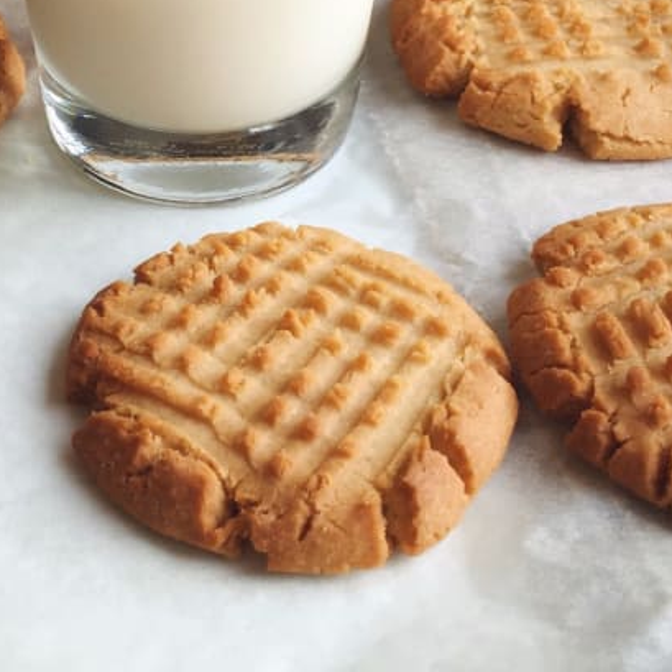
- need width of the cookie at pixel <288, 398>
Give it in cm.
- Maybe 7.5 centimeters.
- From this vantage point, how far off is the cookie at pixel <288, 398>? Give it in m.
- It's 0.405 meters away.
